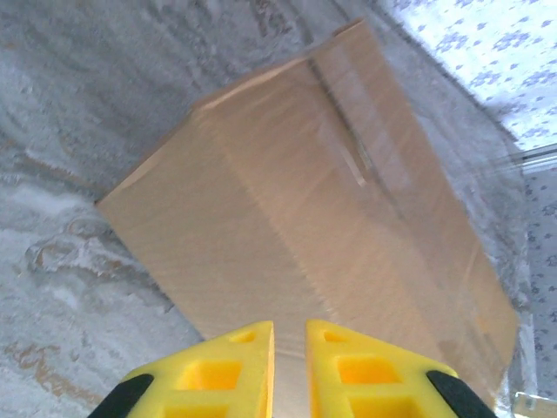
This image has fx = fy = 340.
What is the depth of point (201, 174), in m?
0.129
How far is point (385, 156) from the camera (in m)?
0.172
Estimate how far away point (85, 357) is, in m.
0.224
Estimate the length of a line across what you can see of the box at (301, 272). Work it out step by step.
Actual span: about 20.1 cm
Endpoints: (196, 327), (453, 194)
Apparent span = sqrt((453 - 196)^2 + (327 - 194)^2) = 289 px
